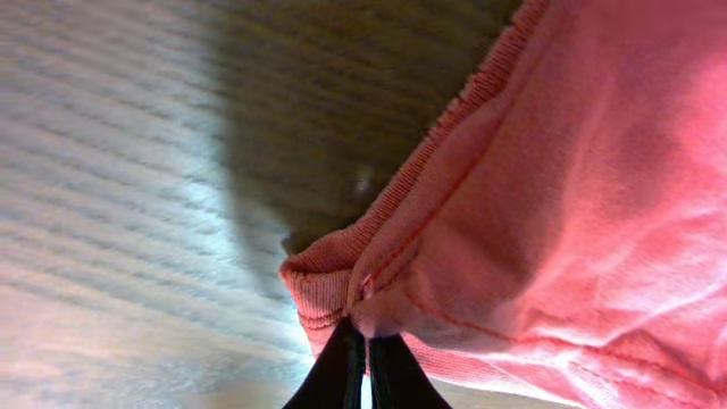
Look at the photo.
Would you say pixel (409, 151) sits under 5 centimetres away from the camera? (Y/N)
N

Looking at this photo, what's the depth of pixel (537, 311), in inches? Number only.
4.0

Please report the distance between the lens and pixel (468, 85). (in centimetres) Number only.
7.6

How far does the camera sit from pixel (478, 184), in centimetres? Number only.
8.5

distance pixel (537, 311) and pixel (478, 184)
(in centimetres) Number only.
4.5

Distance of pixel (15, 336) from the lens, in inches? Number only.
4.1

